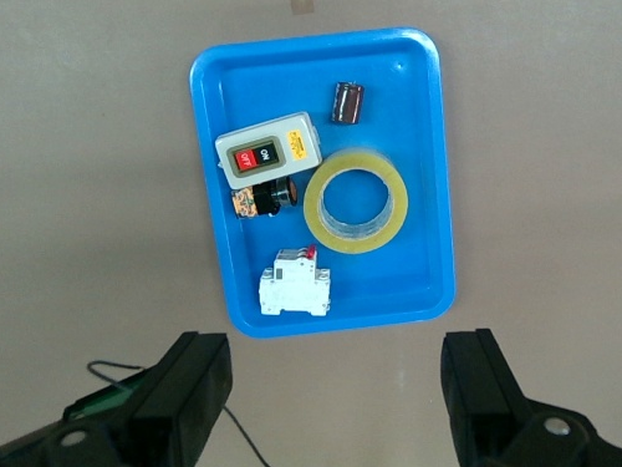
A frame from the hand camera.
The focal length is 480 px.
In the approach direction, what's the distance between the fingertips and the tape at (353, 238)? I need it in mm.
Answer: 360
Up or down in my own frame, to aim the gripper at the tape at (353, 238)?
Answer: down
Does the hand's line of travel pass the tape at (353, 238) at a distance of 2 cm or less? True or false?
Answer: false
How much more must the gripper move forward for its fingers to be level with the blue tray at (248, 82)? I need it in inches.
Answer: 14.9
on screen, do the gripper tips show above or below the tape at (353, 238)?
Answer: below
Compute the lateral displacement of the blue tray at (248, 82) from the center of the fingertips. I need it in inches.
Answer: 4.8 to the left
